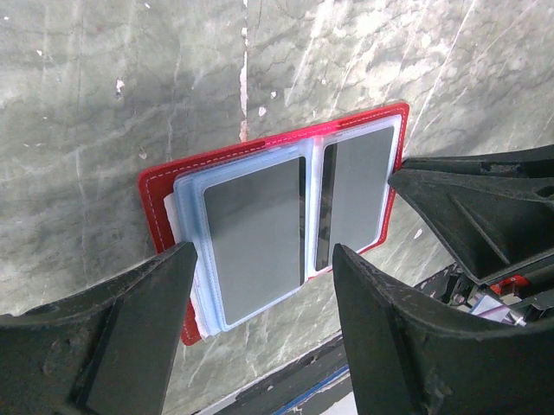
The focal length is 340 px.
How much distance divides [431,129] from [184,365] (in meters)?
0.22

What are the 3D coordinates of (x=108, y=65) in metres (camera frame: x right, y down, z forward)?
(-0.055, -0.047, 0.109)

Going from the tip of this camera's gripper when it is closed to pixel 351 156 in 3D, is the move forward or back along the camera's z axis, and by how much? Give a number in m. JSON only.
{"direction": "forward", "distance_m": 0.036}

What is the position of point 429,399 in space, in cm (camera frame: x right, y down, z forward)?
(2.8, 3.4, 6.0)

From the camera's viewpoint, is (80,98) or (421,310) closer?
(421,310)

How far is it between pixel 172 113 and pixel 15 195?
5.9 cm

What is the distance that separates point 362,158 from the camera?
19.1 cm

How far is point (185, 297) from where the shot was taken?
13.5 centimetres

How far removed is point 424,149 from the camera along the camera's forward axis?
239 mm

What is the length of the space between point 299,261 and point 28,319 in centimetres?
14.5

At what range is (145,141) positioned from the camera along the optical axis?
5.00 inches

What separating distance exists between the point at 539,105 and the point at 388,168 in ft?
0.74

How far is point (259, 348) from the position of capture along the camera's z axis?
0.23 metres

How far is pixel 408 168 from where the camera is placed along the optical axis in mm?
220

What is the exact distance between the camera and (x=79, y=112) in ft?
0.36

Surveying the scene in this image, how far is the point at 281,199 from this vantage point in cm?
16.7

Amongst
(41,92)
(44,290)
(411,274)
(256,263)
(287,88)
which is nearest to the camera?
(41,92)

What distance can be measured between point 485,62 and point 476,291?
313 millimetres

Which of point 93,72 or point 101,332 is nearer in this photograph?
point 101,332

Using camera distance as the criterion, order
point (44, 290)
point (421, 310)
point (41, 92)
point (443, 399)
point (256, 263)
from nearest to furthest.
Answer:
point (443, 399) → point (421, 310) → point (41, 92) → point (44, 290) → point (256, 263)

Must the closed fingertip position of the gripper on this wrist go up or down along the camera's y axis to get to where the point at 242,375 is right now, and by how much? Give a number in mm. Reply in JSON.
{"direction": "down", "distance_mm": 98}

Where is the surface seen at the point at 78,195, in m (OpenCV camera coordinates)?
(-0.072, -0.005, 0.122)

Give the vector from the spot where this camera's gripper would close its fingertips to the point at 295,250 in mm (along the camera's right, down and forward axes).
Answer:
(10, 4, 41)

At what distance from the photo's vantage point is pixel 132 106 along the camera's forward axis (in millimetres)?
119

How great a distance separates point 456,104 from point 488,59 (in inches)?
1.50

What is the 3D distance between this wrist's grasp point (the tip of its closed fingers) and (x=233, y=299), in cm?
4.7
